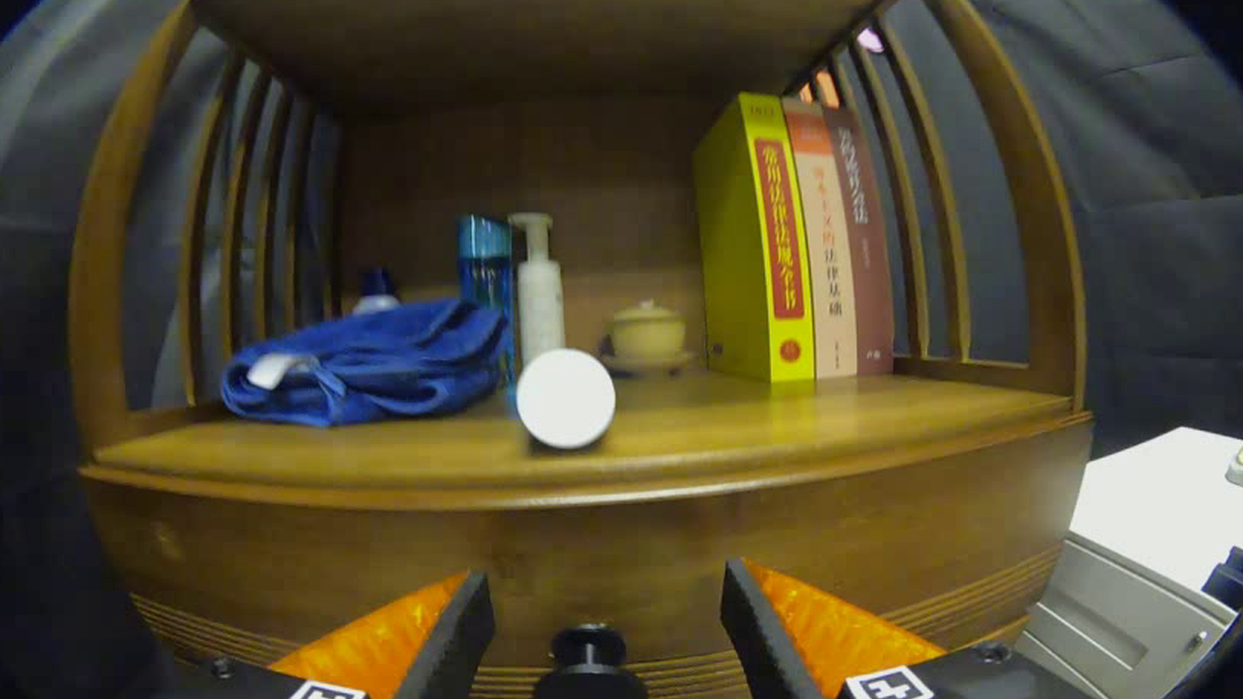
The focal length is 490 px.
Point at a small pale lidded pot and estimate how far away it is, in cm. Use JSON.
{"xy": [649, 331], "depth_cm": 46.4}
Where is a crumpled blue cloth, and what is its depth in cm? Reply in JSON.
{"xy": [368, 368], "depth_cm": 27.9}
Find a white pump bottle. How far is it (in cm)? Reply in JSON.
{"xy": [538, 281], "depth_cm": 48.6}
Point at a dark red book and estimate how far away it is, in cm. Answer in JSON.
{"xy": [865, 246], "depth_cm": 38.1}
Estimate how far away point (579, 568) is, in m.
0.18
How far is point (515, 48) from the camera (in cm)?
40.1
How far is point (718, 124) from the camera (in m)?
0.43
